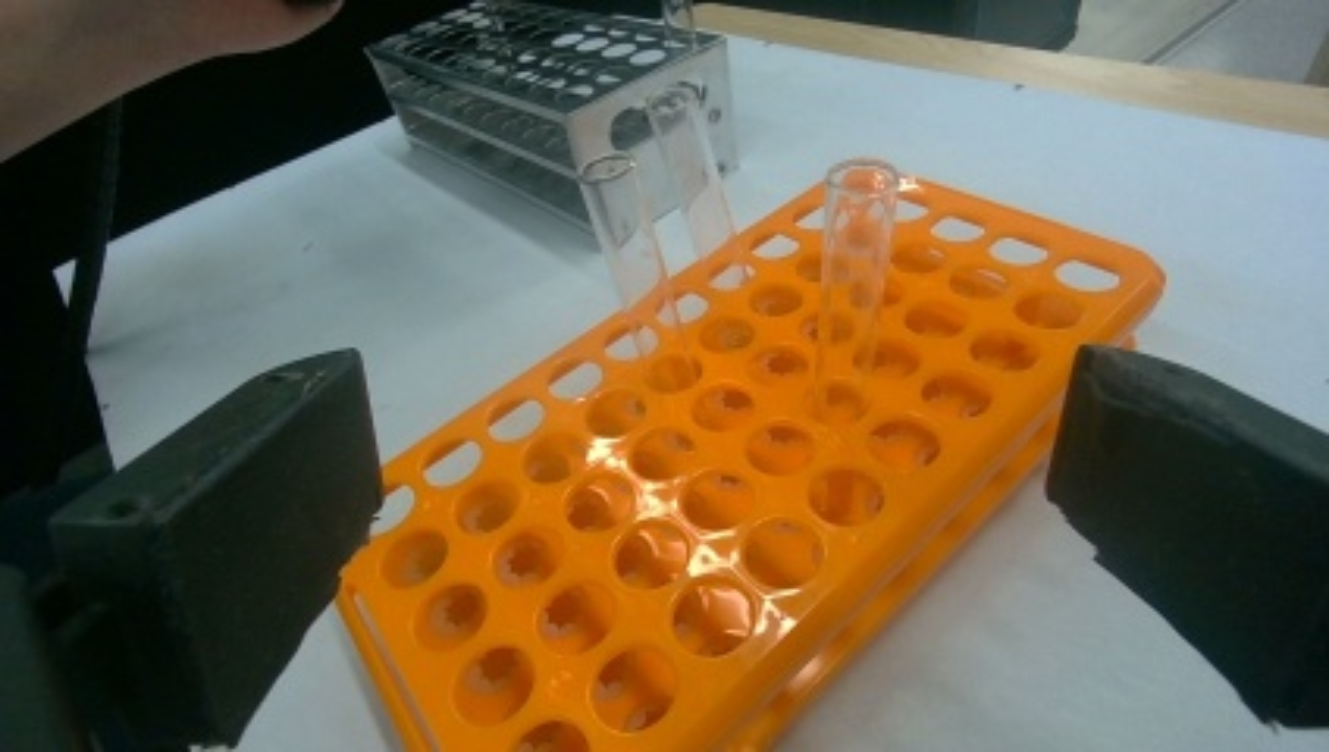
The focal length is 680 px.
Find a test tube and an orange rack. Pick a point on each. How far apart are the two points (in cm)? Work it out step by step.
Test tube: at (857, 217), depth ≈ 14.5 cm
Orange rack: at (656, 549), depth ≈ 17.0 cm
Offset in the image plane ≈ 8.8 cm
Depth offset = 17.0 - 14.5 = 2.5 cm
Total distance = sqrt(offset in the image plane^2 + depth offset^2) = sqrt(8.8^2 + 2.5^2) = 9.1 cm
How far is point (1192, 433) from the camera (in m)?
0.07
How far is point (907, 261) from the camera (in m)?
0.23
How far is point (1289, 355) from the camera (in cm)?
23.1
